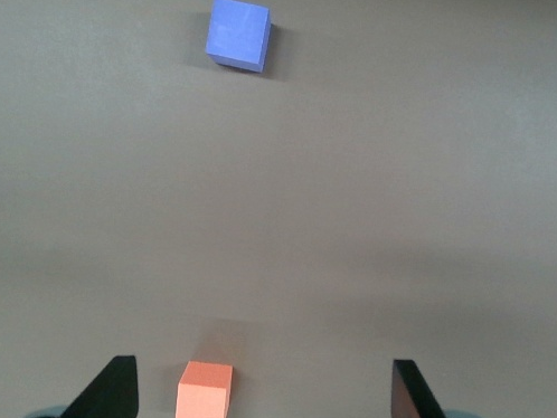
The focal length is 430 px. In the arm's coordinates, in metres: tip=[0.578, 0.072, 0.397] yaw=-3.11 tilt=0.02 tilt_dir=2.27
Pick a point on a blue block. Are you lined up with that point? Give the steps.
Blue block: at (238, 37)
Spot straight below the gripper: (281, 215)
Error right in the image ≈ -0.042 m
Error up in the image ≈ 0.205 m
Image right, in the arm's axes = (cos(yaw), sin(yaw)) = (cos(-3.11), sin(-3.11)) = (-1.000, -0.032)
Image up, in the arm's axes = (-sin(yaw), cos(yaw)) = (0.032, -1.000)
Move = error right * image right + error up * image up = -0.042 * (-1.000, -0.032) + 0.205 * (0.032, -1.000) = (0.049, -0.204) m
Target = tip + move = (0.578, 0.072) + (0.049, -0.204) = (0.627, -0.132) m
Length of the move = sqrt(0.049^2 + (-0.204)^2) = 0.210 m
Lined up (within 0.02 m)? 0.210 >= 0.02, so no
